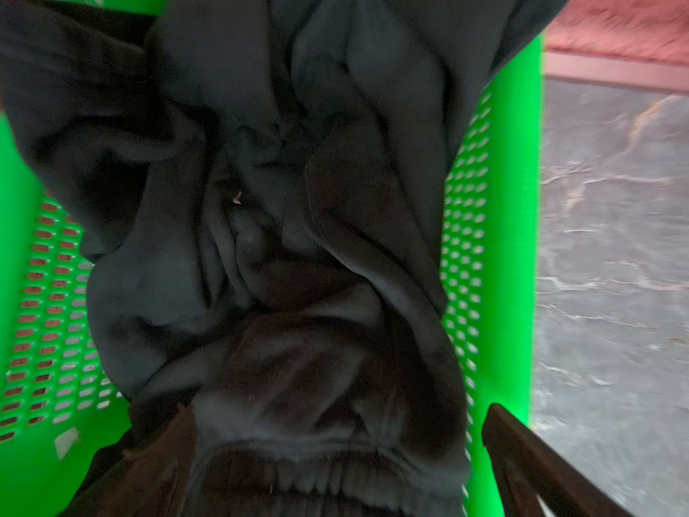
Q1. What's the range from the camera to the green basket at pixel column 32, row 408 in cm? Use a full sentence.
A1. The green basket lies at roughly 16.6cm from the camera.

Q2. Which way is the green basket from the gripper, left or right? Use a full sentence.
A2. The green basket is positioned to the gripper's left.

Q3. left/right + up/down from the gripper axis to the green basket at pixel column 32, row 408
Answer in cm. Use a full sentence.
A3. To line the gripper up with the green basket at pixel column 32, row 408 in its own frame, it should move 17.5cm to the left and 5.9cm down.

